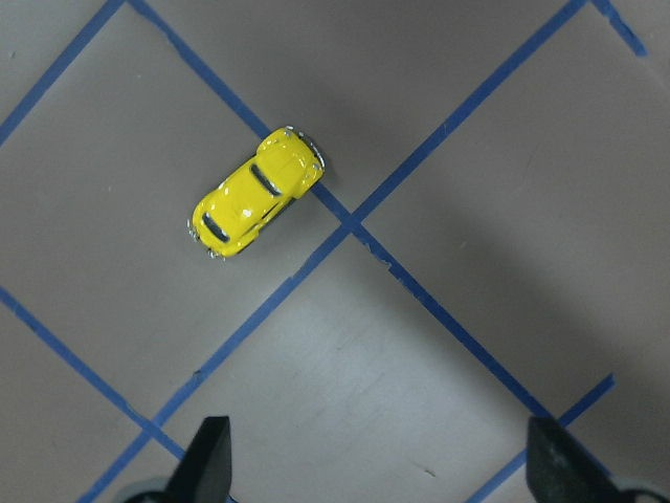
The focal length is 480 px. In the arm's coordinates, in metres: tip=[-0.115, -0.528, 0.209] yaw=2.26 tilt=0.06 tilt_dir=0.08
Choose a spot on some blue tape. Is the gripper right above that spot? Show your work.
Blue tape: at (22, 114)
Where the gripper would land: (364, 285)
Offset right in the image ≈ -0.248 m
Offset up in the image ≈ 0.129 m
Image right, in the arm's axes = (cos(yaw), sin(yaw)) = (cos(2.26), sin(2.26)) = (-0.636, 0.772)
Image up, in the arm's axes = (-sin(yaw), cos(yaw)) = (-0.772, -0.636)
Move = offset right · image right + offset up · image up = -0.248 · (-0.636, 0.772) + 0.129 · (-0.772, -0.636) = (0.058, -0.274) m
New position = tip + move = (-0.115, -0.528) + (0.058, -0.274) = (-0.057, -0.802) m
Distance to move = √(0.058² + (-0.274)²) = 0.280 m
Lined up (within 0.02 m)? 0.280 ≥ 0.02, so no
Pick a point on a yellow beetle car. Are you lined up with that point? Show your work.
Yellow beetle car: at (287, 165)
Where the gripper would land: (364, 285)
Offset right in the image ≈ -0.053 m
Offset up in the image ≈ 0.090 m
Image right, in the arm's axes = (cos(yaw), sin(yaw)) = (cos(2.26), sin(2.26)) = (-0.636, 0.772)
Image up, in the arm's axes = (-sin(yaw), cos(yaw)) = (-0.772, -0.636)
Move = offset right · image right + offset up · image up = -0.053 · (-0.636, 0.772) + 0.090 · (-0.772, -0.636) = (-0.036, -0.098) m
New position = tip + move = (-0.115, -0.528) + (-0.036, -0.098) = (-0.151, -0.626) m
Distance to move = √((-0.036)² + (-0.098)²) = 0.104 m
Lined up (within 0.02 m)? 0.104 ≥ 0.02, so no
